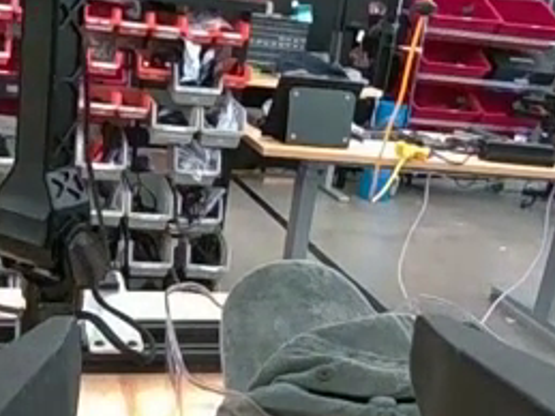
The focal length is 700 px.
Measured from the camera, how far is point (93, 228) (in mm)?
589

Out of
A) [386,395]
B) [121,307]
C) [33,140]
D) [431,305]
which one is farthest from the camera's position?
[431,305]

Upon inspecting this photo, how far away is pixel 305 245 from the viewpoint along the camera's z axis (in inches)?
110.50

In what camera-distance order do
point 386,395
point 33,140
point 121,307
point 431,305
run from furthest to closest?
point 431,305 → point 121,307 → point 33,140 → point 386,395

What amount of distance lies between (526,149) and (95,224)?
7.386 ft

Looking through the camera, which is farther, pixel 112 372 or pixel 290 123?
pixel 290 123

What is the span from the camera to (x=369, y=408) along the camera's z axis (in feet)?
1.358

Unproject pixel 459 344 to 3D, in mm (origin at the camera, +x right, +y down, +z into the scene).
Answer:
(23, 18, 94)

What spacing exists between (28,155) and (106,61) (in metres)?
1.644

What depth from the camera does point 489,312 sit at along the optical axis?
318.9 centimetres

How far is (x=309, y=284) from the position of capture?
55.9 centimetres

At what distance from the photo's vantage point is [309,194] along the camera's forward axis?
2707 mm

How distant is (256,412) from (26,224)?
0.253 meters

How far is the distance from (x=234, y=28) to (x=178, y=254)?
2.480 feet

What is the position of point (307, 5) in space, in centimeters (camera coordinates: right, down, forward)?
(18.3, -136.4, 476.2)

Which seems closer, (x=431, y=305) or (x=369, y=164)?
(x=369, y=164)

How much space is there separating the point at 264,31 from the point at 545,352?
2566mm

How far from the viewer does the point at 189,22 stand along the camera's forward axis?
83.91 inches

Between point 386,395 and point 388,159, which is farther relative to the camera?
point 388,159

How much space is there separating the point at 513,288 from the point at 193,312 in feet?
9.548

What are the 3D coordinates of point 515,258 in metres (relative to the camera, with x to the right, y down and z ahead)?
(1.299, 0.285, 4.055)

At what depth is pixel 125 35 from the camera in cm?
208.0

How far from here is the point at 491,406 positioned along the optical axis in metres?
0.085
